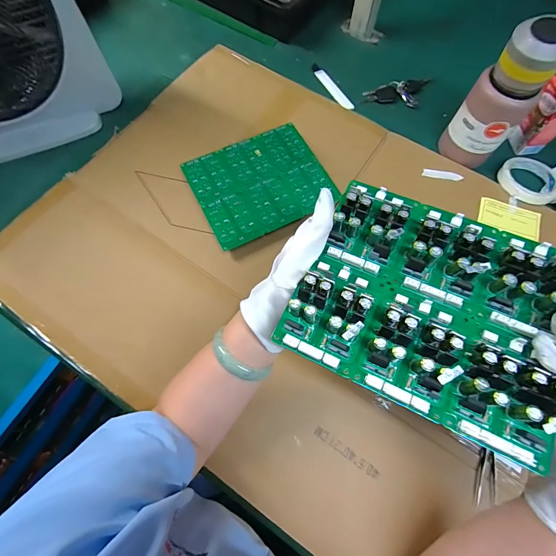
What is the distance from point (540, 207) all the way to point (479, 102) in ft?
0.680

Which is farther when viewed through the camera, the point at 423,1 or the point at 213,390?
the point at 423,1

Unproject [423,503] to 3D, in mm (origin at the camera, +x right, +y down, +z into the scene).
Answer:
(177, 274, 379)

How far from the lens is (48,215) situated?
48.6 cm

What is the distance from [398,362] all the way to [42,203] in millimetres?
562

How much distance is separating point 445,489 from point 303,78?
715 millimetres

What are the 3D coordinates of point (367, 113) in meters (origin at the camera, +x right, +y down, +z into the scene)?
(0.170, -0.311, 0.590)

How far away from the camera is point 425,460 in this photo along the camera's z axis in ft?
1.283

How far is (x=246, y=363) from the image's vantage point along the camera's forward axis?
12.17 inches

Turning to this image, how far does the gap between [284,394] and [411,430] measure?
170 millimetres

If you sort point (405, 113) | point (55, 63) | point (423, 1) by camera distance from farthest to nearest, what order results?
point (423, 1) → point (405, 113) → point (55, 63)

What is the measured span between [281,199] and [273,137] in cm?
12.7

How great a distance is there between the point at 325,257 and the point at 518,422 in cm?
18.5

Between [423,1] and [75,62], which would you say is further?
[423,1]

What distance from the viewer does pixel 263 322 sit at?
27.9 cm

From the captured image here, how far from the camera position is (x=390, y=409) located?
1.323 ft

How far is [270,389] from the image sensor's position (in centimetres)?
40.1

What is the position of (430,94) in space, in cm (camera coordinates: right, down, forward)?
(30.3, -36.6, 62.0)

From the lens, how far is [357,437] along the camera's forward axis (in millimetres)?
395

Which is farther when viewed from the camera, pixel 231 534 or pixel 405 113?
pixel 405 113

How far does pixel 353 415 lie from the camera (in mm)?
402

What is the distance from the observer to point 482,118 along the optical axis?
468 mm

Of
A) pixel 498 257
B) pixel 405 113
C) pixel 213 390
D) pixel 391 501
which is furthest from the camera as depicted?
pixel 405 113
